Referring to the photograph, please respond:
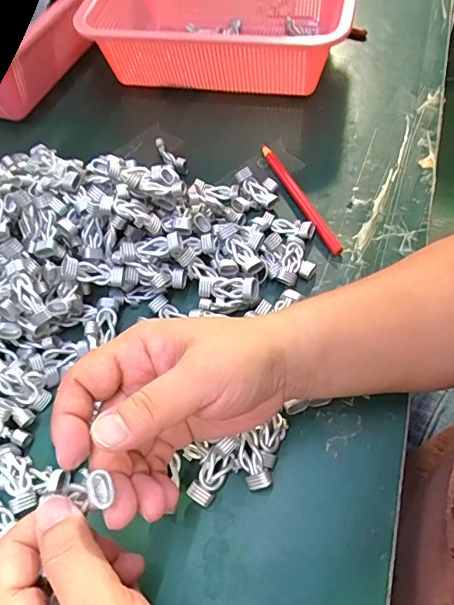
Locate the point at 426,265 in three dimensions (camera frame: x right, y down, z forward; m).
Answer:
(0.123, -0.023, 0.286)

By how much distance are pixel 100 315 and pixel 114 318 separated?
0.010 metres

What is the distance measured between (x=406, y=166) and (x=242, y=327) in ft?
0.907

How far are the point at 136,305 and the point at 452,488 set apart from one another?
0.239 m

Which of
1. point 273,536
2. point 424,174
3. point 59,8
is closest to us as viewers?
point 273,536

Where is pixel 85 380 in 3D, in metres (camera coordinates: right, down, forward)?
(-0.065, 0.036, 0.213)

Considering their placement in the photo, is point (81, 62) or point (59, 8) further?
point (81, 62)

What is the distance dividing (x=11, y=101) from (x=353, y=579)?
49.9cm

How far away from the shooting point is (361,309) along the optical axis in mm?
259

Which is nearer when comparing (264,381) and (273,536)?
(264,381)

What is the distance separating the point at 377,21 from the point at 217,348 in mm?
512

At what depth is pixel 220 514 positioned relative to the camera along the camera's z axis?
27.5 centimetres

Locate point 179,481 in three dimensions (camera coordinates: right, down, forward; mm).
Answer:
(-28, 108, 279)

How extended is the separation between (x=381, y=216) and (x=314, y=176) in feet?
0.235

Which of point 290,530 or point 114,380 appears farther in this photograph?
point 290,530

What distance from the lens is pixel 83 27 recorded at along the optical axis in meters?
0.446

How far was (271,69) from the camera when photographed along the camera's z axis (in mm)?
440

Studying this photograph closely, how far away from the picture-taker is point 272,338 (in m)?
0.232

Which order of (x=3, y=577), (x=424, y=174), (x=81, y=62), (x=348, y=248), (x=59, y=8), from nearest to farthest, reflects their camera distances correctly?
(x=3, y=577) < (x=348, y=248) < (x=424, y=174) < (x=59, y=8) < (x=81, y=62)

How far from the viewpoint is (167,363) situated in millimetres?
220

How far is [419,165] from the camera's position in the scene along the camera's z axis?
41.9 centimetres

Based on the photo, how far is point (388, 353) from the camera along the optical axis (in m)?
0.259

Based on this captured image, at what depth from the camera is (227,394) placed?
20.7cm
